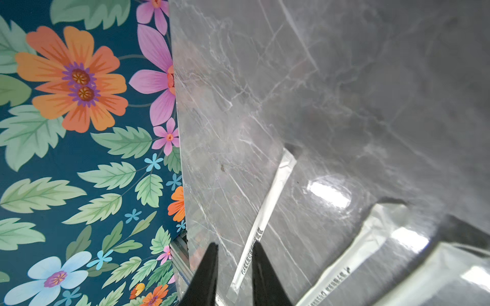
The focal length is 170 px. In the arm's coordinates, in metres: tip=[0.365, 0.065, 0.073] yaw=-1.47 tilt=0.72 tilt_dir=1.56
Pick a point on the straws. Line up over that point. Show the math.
Straws: at (268, 204)
Spot straight below the gripper: (285, 198)
Offset right in the image: about -0.015 m
Offset up in the image: about -0.014 m
Image right, in the arm's axes = (cos(yaw), sin(yaw)) = (cos(-1.47), sin(-1.47)) = (0.101, -0.995)
Image up, in the arm's axes = (-sin(yaw), cos(yaw)) = (0.995, 0.101)
Move = offset right * image right + offset up * image up = -0.015 * (0.101, -0.995) + (-0.014) * (0.995, 0.101) = (-0.015, 0.014) m
Target = tip + move = (0.365, 0.065) + (-0.015, 0.014) = (0.350, 0.079) m
Length of the move = sqrt((-0.015)^2 + 0.014^2) = 0.021 m
Lined up already (within 0.02 m)? 0.021 >= 0.02, so no
